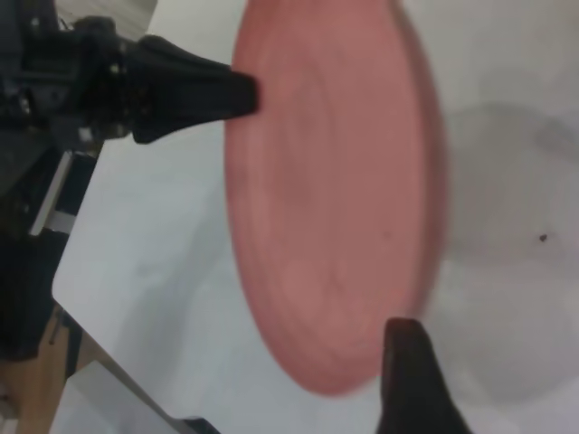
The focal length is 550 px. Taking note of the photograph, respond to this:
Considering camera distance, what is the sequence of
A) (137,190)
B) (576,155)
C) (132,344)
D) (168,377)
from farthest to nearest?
(137,190), (132,344), (168,377), (576,155)

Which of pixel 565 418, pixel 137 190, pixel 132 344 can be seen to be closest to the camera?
pixel 565 418

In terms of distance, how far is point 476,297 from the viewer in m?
0.364

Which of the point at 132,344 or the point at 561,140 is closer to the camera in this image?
the point at 561,140

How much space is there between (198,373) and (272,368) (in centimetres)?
10.7

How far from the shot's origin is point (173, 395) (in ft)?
1.867

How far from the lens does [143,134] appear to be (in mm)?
345

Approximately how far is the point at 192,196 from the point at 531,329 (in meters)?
0.417

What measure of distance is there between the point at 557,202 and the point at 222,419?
339 mm

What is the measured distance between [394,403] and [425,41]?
16.55 inches

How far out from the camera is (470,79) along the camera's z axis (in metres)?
0.416

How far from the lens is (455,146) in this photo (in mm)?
409

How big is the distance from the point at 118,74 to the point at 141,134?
4.1 cm

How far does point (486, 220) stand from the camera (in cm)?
37.5

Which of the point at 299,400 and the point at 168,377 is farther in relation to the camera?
the point at 168,377

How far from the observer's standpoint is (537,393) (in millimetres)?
322

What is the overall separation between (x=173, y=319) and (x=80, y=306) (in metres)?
0.240

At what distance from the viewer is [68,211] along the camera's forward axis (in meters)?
1.493

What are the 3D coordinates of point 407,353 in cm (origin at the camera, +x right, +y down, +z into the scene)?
(2.4, 2.5, 10.6)

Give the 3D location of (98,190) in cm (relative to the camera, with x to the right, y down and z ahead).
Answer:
(-28.5, -4.8, 84.7)

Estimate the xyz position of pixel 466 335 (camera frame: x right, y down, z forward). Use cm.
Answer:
(11.9, 7.5, 36.2)

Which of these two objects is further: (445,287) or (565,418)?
(445,287)

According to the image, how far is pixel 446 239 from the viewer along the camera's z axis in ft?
1.289
